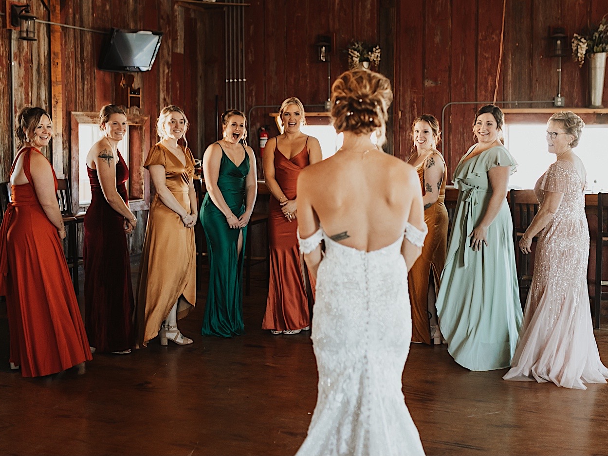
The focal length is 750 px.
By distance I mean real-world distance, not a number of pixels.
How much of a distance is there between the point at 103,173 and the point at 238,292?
1.40m

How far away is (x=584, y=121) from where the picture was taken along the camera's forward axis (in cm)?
854

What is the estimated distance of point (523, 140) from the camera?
28.7ft

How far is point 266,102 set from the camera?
31.4ft

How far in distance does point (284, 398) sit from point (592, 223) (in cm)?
338

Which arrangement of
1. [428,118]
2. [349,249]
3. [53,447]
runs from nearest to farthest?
1. [349,249]
2. [53,447]
3. [428,118]

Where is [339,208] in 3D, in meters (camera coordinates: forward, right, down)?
(2.65, 0.13, -0.07)

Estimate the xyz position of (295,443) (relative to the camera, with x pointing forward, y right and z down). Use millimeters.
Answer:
(3445, -40, 995)

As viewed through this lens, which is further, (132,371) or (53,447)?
(132,371)

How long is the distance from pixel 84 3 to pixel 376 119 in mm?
5981

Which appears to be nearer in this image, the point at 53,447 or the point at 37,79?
the point at 53,447

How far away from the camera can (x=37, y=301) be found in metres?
4.40

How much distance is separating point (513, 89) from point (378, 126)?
647 centimetres

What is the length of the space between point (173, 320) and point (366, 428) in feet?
9.00

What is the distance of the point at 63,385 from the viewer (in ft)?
14.2

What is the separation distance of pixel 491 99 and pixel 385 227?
651 cm

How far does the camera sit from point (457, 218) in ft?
15.7

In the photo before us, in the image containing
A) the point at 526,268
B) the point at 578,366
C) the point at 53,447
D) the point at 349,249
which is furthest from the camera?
the point at 526,268

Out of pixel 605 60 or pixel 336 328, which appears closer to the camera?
pixel 336 328

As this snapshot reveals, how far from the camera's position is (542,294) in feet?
14.6

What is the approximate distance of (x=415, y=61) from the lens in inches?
353

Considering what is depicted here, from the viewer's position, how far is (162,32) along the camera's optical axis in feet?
27.1

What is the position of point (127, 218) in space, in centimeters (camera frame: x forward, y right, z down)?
(488, -115, -6)
